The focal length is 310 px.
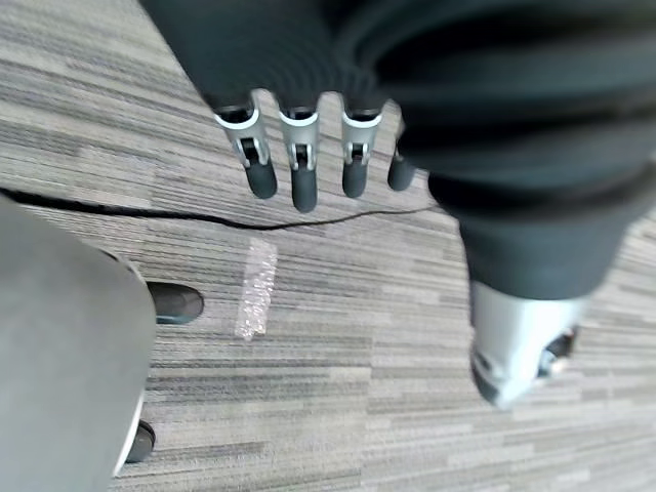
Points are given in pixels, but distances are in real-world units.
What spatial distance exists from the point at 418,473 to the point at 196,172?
0.819 metres

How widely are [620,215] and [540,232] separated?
0.88 inches

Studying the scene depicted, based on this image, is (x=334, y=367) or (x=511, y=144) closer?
(x=511, y=144)

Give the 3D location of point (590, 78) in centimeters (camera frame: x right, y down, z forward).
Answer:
(5.6, -3.9, 6.9)

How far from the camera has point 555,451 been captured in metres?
0.929

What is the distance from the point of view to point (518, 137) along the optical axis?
8.0 centimetres

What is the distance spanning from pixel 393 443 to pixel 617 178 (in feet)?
2.503

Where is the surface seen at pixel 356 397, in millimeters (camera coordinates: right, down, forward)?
(41, 312, 677)

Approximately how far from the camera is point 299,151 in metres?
0.146

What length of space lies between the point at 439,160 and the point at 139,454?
65.4cm

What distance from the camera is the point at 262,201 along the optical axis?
64.3 cm

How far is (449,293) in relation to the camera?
79.1 cm

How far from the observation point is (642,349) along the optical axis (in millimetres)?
1216

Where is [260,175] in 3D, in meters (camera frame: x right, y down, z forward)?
(-0.040, -0.041, 0.161)

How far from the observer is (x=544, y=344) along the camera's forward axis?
6.80 inches

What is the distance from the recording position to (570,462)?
958 mm

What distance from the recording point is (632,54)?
0.064m

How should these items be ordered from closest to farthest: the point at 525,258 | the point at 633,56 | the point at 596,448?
the point at 633,56 → the point at 525,258 → the point at 596,448

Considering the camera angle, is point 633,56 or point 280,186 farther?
point 280,186

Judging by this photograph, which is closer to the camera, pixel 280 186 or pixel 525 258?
pixel 525 258

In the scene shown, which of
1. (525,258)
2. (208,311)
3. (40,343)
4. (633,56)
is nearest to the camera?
(633,56)

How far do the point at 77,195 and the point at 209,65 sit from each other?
0.614 metres
